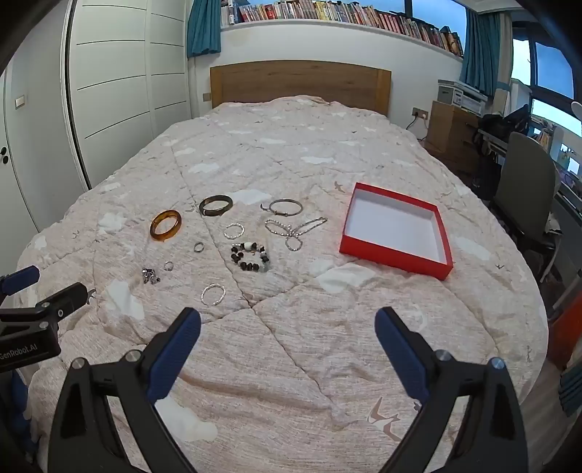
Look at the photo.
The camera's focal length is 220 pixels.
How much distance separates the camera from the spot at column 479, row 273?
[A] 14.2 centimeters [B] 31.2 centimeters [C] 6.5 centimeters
B

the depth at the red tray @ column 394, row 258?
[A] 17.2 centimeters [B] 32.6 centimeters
B

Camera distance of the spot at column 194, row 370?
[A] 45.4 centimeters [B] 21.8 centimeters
B

